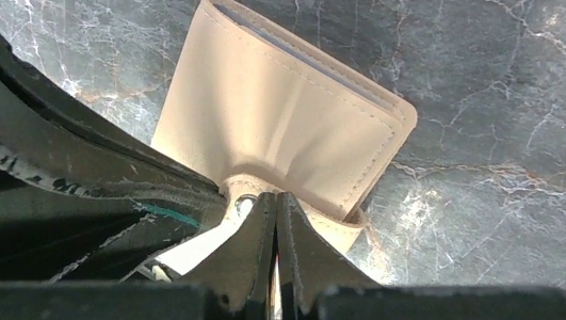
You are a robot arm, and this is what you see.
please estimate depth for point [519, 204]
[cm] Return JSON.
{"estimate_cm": 14.3}
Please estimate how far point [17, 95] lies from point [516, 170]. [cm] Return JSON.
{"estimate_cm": 13.4}
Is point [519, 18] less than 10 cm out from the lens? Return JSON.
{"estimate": false}
